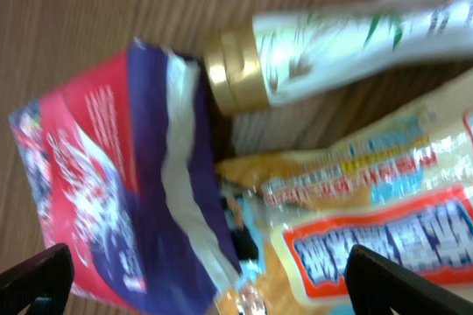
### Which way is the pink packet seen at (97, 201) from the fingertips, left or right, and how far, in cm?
From here, 5.6 cm to the left.

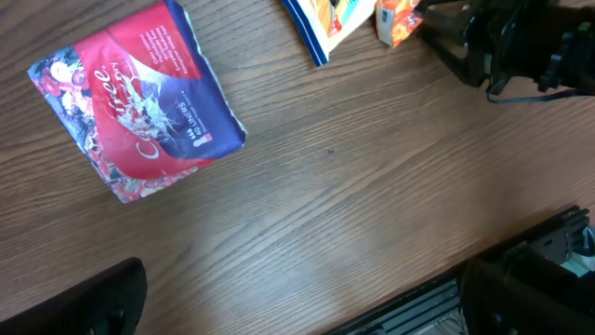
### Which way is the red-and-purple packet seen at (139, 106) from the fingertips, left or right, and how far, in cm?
From here, 12.4 cm to the left.

